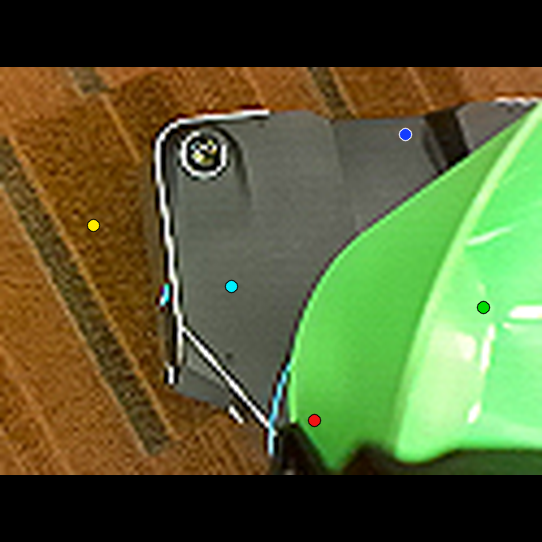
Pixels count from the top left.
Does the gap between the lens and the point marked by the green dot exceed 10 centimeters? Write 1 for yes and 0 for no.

1

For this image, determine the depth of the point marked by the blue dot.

About 57.3 centimeters

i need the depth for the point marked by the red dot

About 13.2 centimeters

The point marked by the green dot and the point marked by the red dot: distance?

About 10.1 centimeters

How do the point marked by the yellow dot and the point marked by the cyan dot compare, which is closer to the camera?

The point marked by the cyan dot

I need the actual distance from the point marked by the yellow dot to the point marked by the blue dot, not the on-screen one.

About 52.8 centimeters

